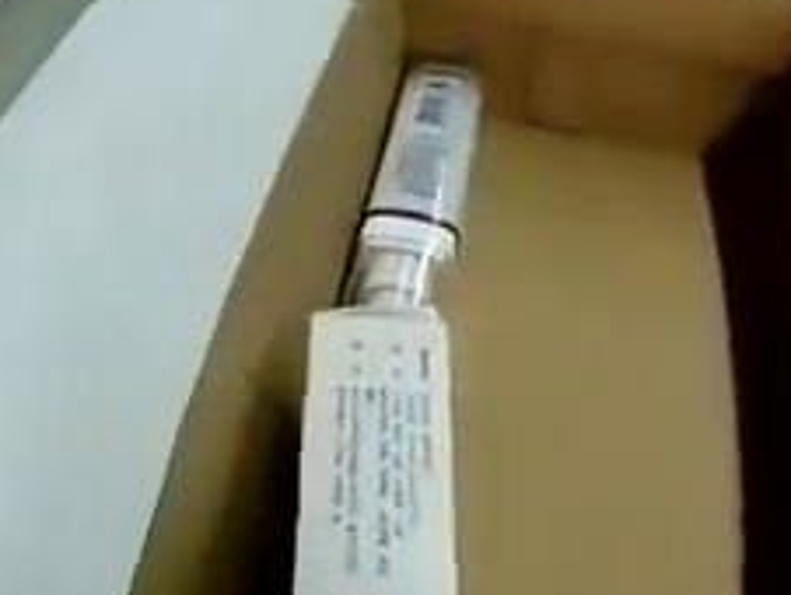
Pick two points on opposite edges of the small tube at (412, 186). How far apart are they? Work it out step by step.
True size ≈ 2.7 cm
Edge pixels: (376, 177), (464, 199)
Apparent size = √((464 − 376)² + (199 − 177)²) = 91 px
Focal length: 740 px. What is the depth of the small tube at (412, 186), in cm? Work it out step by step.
Distance = focal length × true size / apparent size = 740 × 2.7 / 91 = 22.0 cm
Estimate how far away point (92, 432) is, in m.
0.199
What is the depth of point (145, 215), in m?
0.246
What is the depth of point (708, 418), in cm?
21.3
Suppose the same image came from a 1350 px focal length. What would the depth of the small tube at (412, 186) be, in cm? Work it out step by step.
Distance = focal length × true size / apparent size = 1350 × 2.7 / 91 = 40.1 cm
